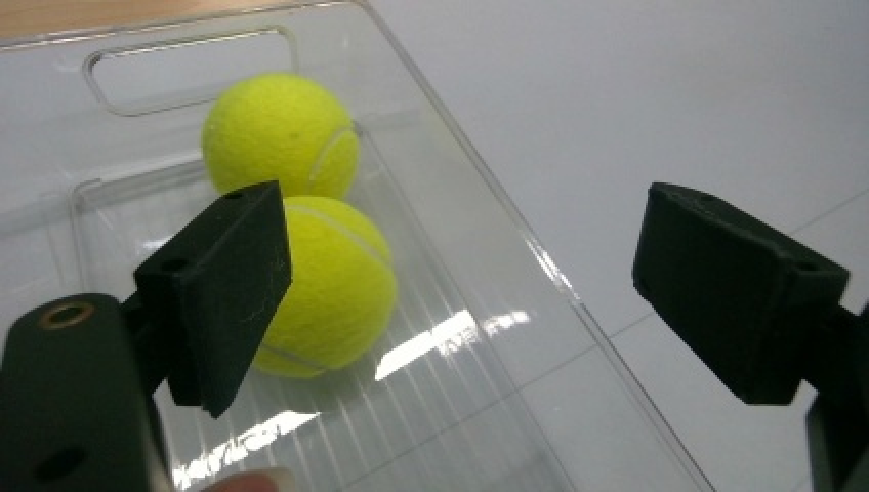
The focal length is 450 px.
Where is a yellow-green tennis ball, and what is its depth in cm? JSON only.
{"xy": [279, 136], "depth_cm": 17.1}
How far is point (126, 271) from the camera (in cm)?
19.8
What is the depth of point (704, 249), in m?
0.082
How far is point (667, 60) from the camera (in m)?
0.361
